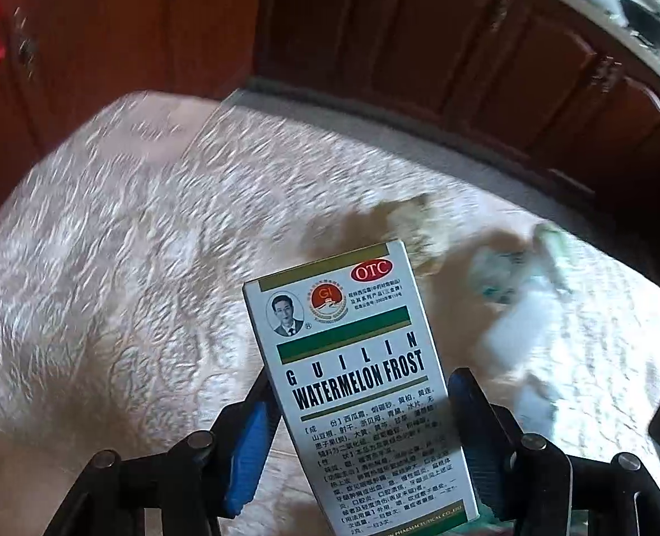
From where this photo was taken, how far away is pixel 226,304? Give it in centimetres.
Approximately 21.2 cm

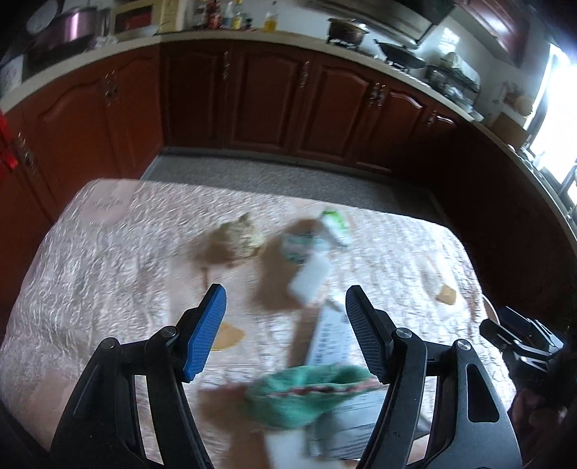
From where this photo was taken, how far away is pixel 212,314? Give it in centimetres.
Approximately 9.2 cm

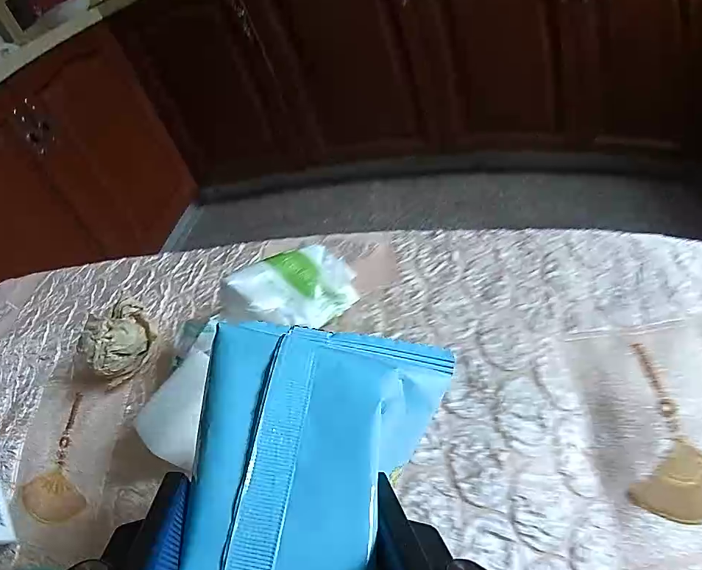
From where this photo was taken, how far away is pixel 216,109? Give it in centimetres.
Approximately 125.4 cm

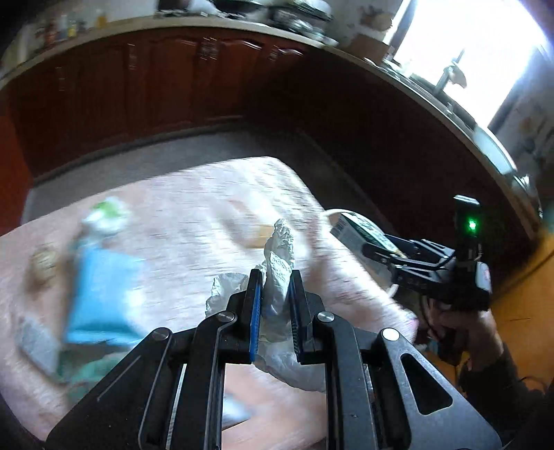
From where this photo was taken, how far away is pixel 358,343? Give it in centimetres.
Approximately 6.3 cm

